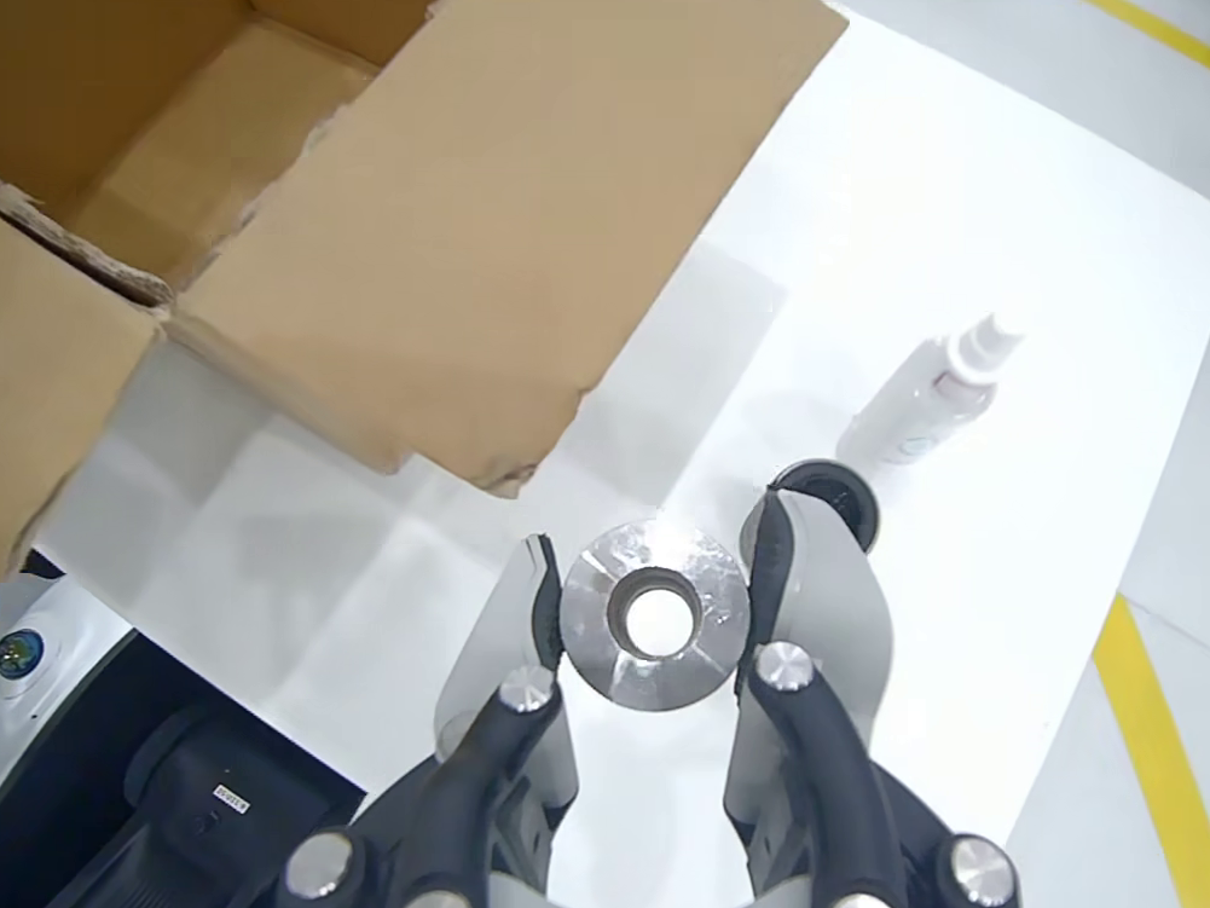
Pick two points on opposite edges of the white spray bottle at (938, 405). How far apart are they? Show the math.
True span ~ 3.8 cm
Endpoints: (897, 369), (963, 427)
Span in the image = sqrt((963 - 897)**2 + (427 - 369)**2) = 88 px
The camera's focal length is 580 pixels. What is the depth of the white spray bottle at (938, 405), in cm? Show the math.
Depth = focal length * true span / span in the image = 580 * 3.8 / 88 = 25.0 cm
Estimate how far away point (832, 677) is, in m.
0.095
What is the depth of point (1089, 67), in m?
1.216
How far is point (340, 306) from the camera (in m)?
0.170
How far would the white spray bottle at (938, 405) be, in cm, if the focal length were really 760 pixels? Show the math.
Depth = focal length * true span / span in the image = 760 * 3.8 / 88 = 32.8 cm
